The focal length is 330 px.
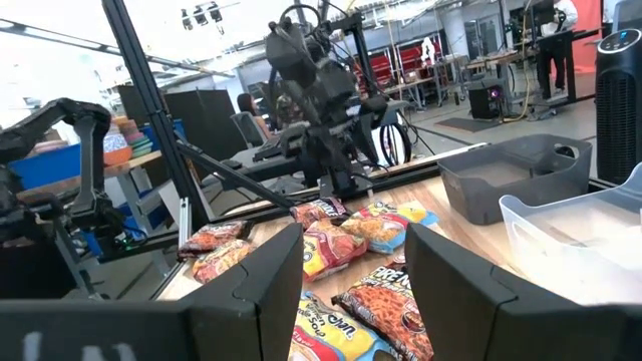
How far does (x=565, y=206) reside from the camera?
46.7cm

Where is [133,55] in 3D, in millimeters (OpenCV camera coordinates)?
(-431, -286, 715)

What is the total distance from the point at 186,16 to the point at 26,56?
1987 millimetres

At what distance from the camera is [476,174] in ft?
2.02

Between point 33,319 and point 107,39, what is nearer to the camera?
point 33,319

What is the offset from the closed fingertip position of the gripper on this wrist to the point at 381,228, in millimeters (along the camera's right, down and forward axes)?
(76, 52, 387)

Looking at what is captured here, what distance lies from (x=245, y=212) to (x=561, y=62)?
198.37 inches

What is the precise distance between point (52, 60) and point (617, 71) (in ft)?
16.80

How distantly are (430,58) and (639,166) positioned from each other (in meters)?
5.19

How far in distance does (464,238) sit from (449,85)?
5.27 meters

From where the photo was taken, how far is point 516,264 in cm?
38.2

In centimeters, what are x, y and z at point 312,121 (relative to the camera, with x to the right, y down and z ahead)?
(-2.0, -9.5, 50.7)

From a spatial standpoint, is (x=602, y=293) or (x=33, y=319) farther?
(x=602, y=293)

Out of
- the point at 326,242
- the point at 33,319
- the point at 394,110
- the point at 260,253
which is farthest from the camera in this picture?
the point at 394,110

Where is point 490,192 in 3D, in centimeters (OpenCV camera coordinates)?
(24.4, 1.4, 47.3)

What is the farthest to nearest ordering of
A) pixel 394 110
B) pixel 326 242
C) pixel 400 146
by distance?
pixel 400 146 → pixel 394 110 → pixel 326 242

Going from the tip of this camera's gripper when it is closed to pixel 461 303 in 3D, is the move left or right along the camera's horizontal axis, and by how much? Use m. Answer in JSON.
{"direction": "right", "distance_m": 0.019}

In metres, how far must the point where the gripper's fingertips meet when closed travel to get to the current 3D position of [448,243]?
0.03

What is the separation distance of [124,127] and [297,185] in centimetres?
218.5

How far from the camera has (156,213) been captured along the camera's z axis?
2.98 meters

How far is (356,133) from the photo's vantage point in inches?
20.64

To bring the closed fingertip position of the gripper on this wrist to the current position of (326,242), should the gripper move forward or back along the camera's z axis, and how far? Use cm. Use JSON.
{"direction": "forward", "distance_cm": 37.9}

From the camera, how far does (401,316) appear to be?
299mm

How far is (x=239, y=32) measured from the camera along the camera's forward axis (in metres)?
4.84

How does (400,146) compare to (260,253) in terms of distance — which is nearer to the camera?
(260,253)

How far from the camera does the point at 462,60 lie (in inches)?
195.28

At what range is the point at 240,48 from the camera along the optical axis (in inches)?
190.04
